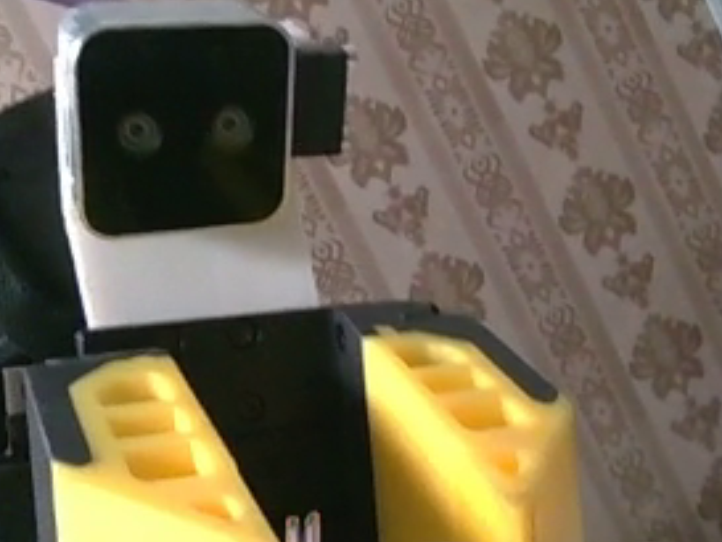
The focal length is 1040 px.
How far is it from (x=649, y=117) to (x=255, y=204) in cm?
68.9

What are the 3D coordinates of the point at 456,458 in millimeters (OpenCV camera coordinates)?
(14, 29, 162)

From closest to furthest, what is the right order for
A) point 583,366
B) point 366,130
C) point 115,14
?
point 115,14
point 366,130
point 583,366

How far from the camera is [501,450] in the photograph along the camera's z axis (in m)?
0.159

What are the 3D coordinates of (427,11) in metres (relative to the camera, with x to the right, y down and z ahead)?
(0.049, -0.198, 0.794)

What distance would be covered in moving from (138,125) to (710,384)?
76.6 centimetres

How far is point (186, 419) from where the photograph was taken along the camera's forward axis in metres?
0.161

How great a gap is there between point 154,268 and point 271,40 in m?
0.051

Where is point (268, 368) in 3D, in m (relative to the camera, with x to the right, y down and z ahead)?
(-0.019, 0.020, 0.208)

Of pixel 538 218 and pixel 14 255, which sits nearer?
pixel 14 255

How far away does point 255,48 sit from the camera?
197 mm

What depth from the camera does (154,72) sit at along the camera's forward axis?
192 millimetres

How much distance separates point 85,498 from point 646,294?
30.17 inches

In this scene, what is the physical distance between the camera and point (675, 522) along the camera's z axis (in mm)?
879

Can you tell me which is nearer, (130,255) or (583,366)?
(130,255)

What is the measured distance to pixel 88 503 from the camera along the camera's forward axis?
0.138m

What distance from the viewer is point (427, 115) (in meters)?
0.801

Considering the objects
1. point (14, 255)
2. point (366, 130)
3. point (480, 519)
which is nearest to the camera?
point (480, 519)

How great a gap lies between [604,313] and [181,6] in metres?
0.692

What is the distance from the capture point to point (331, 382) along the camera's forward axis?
0.212 m

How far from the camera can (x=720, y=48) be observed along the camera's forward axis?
2.798ft

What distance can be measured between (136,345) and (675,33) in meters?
0.733

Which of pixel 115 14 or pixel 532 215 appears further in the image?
pixel 532 215
